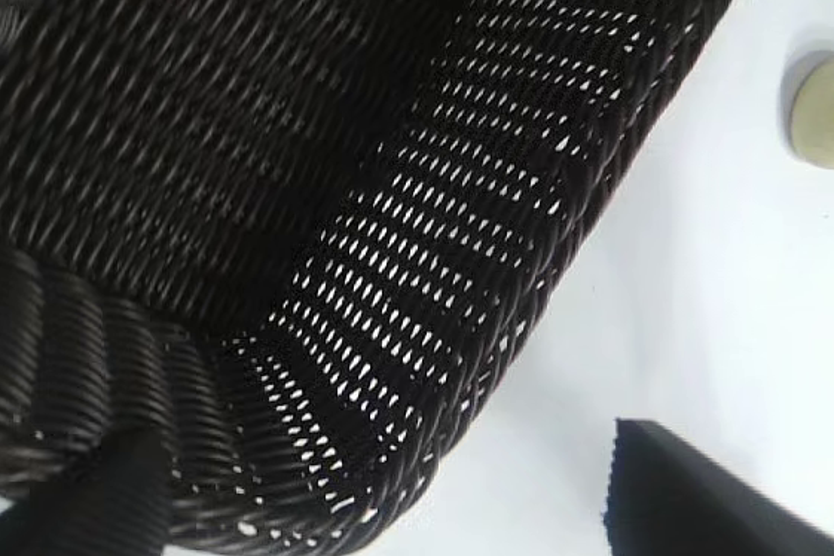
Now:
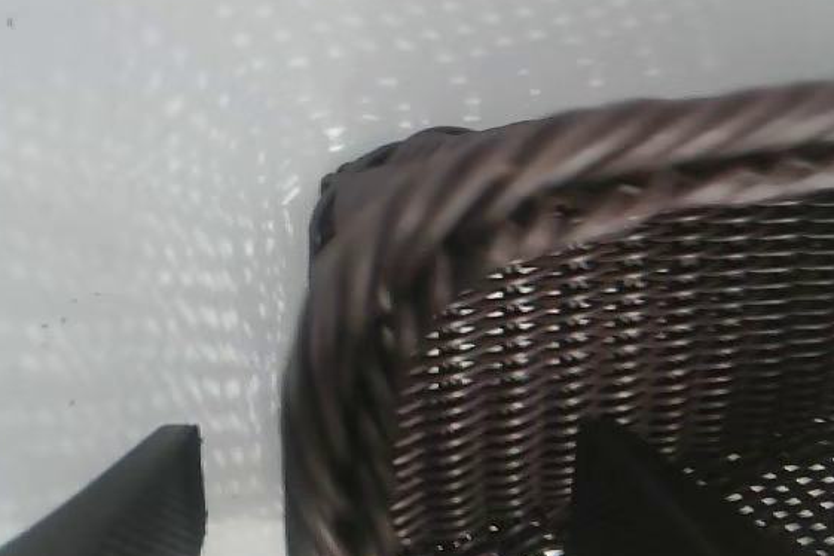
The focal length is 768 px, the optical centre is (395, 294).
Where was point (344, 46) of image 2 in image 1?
out of view
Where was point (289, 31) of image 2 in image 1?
out of view
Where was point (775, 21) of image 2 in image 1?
out of view
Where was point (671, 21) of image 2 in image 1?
out of view
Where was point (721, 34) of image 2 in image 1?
out of view
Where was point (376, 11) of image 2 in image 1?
out of view
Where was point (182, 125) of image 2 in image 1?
out of view
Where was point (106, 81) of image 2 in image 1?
out of view
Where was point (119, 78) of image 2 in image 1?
out of view
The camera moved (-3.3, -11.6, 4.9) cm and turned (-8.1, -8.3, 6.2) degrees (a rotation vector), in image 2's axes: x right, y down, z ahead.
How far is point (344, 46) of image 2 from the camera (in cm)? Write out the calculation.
Match in image 1: out of view, so can't triangulate
Depth by eye ≈ 17.9 cm
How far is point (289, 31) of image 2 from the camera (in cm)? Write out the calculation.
Match in image 1: out of view, so can't triangulate
Depth by eye ≈ 17.3 cm
